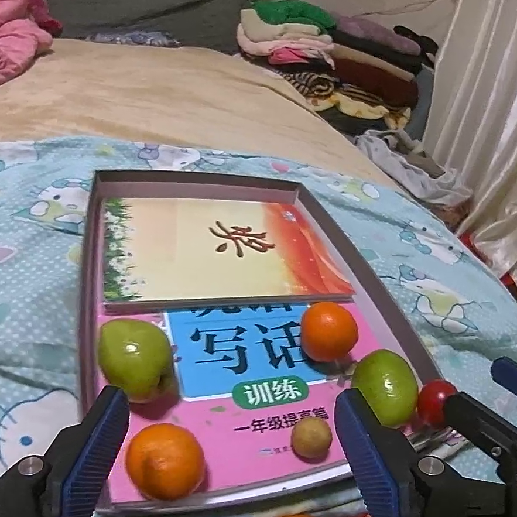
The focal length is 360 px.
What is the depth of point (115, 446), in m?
0.10
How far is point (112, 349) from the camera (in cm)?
17.6
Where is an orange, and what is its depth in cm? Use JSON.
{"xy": [165, 461], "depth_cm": 14.5}
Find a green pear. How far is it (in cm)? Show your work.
Location: (134, 359)
Endpoints: (135, 319), (139, 404)
Size in pixels = √((139 − 135)² + (404 − 319)²) = 85 px
Actual size ≈ 4.5 cm
Distance from the camera = focal length × actual size / size in pixels = 360 × 4.5 / 85 = 19.1 cm
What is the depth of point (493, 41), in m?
1.01
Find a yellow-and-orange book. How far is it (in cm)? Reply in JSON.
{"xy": [208, 256], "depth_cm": 28.6}
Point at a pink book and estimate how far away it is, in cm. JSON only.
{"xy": [243, 414], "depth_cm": 20.4}
